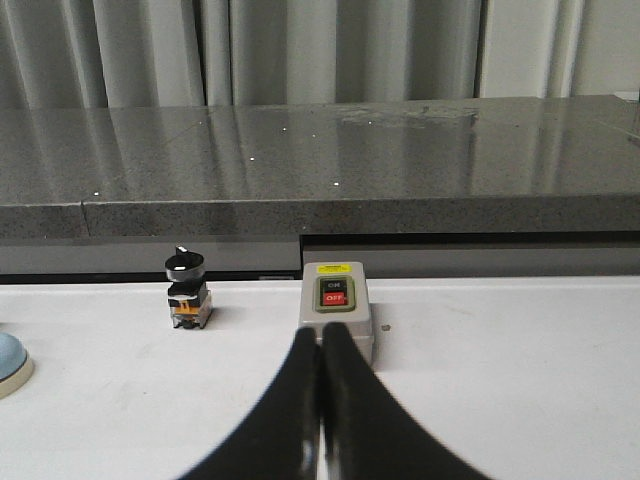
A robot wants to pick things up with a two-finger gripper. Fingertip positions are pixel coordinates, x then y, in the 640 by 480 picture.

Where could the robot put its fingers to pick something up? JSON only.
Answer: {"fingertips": [[155, 285], [217, 274]]}

